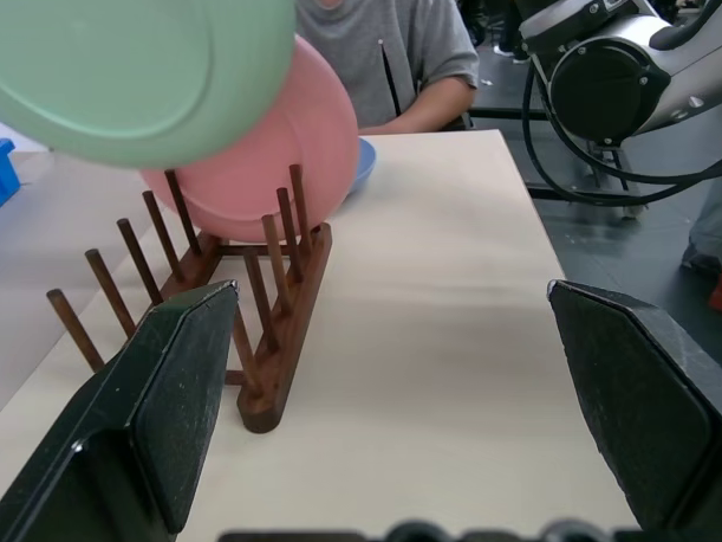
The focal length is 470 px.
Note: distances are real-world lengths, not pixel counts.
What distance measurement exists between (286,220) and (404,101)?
2.172 ft

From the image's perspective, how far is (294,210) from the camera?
1.220 feet

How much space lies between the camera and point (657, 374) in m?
0.069

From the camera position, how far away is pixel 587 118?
0.941ft

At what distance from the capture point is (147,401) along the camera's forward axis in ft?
0.202

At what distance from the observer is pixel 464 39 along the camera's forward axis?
91.6cm

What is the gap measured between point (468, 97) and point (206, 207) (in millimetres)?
710

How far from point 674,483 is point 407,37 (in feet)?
3.180

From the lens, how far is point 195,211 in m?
0.390

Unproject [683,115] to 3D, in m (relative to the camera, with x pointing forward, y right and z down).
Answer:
(0.272, 0.189, -0.091)

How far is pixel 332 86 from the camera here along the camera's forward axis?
324mm

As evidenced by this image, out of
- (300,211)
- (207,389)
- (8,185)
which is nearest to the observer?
(207,389)

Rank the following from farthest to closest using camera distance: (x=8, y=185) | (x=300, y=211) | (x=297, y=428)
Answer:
(x=8, y=185) > (x=300, y=211) > (x=297, y=428)

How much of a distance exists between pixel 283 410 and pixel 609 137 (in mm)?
258

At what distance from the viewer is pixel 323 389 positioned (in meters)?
0.285

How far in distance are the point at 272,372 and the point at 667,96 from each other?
10.98 inches

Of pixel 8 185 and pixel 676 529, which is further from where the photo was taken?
pixel 8 185

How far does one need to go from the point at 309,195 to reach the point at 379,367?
15.3 cm

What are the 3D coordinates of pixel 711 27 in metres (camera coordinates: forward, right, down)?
(0.246, 0.186, -0.129)

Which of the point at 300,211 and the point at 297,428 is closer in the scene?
the point at 297,428

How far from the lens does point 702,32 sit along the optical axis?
0.815ft

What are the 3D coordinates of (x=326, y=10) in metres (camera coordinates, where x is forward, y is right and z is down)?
(0.848, -0.063, -0.478)

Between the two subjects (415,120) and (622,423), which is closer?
(622,423)
